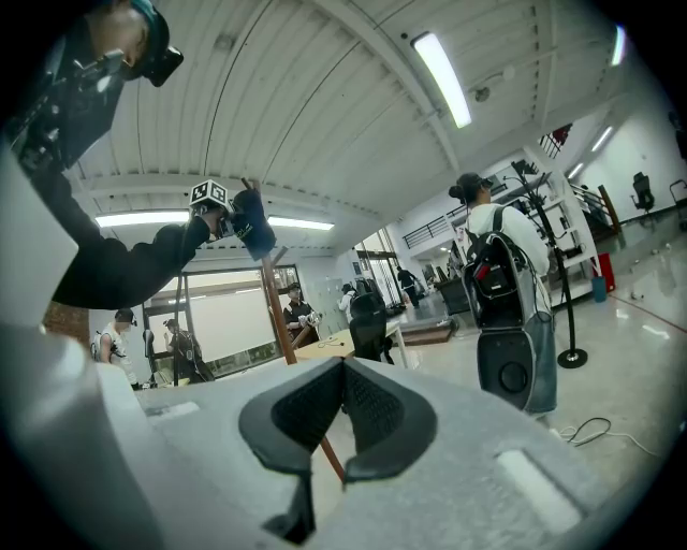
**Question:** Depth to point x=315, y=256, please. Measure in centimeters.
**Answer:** The camera is 443.4 centimeters from point x=315, y=256.

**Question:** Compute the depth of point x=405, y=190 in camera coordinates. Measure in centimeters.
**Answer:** The camera is 287.0 centimeters from point x=405, y=190.

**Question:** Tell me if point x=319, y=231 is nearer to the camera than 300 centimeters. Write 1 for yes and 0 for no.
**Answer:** 0

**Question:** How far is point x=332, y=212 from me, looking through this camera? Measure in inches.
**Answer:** Approximately 116.9 inches.

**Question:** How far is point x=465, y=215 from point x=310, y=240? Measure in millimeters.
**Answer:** Approximately 3251 millimeters.

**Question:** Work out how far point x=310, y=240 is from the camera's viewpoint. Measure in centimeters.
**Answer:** It's roughly 387.4 centimeters from the lens.

